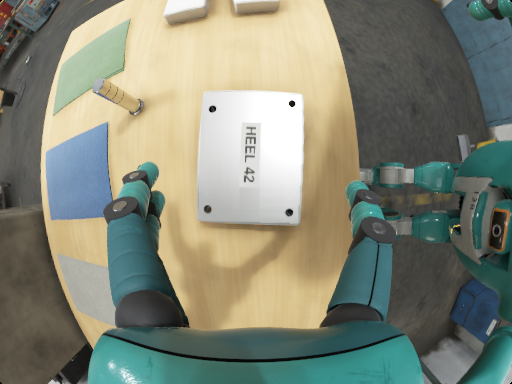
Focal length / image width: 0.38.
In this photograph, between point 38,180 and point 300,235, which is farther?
point 38,180

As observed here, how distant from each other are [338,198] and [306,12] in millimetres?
309

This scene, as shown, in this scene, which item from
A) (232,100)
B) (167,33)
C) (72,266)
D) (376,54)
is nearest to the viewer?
(232,100)

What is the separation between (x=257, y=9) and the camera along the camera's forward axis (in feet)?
0.669

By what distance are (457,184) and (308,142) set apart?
512mm

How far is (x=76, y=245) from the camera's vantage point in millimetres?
240

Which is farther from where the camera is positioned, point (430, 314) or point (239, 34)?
point (430, 314)

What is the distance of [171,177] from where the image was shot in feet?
0.759

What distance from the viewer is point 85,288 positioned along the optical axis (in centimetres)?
24.4

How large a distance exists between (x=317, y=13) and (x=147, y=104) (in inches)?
12.32

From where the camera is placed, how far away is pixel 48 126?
223 millimetres

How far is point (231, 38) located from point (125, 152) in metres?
0.227

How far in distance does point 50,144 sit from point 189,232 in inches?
14.86

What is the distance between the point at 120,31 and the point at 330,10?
5.272ft

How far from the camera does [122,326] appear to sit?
29 millimetres

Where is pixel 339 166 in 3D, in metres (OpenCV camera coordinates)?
(0.108, -0.033, 0.230)

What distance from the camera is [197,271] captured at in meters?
0.240

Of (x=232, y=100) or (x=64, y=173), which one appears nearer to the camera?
(x=232, y=100)

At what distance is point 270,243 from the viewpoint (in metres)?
0.237

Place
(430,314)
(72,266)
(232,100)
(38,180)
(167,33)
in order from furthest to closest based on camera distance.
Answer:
1. (430,314)
2. (38,180)
3. (72,266)
4. (167,33)
5. (232,100)

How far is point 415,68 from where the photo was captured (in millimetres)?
982

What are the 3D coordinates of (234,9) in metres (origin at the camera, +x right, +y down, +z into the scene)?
(-0.035, -0.299, 0.212)

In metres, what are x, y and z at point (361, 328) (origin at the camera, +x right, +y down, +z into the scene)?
(0.025, 0.032, 0.032)
